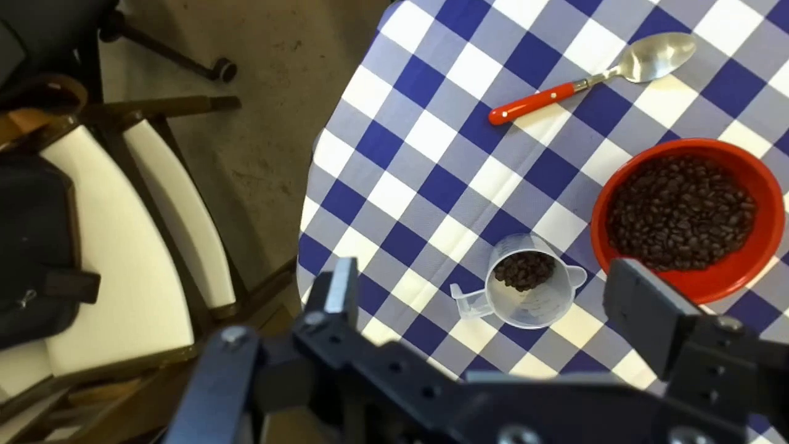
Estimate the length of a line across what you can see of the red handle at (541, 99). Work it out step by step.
Actual span ≈ 8.8 cm
Edges: (489, 120), (573, 88)
Apparent span = sqrt((573 - 489)^2 + (120 - 88)^2) = 90 px
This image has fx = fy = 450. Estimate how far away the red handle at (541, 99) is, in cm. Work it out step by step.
Distance = focal length * actual span / apparent span = 450 * 8.8 / 90 = 44.0 cm
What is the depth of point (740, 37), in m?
0.429
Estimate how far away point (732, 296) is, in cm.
49.1
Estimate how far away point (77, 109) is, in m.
0.828
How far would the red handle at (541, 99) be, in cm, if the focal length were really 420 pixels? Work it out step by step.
Distance = focal length * actual span / apparent span = 420 * 8.8 / 90 = 41.1 cm
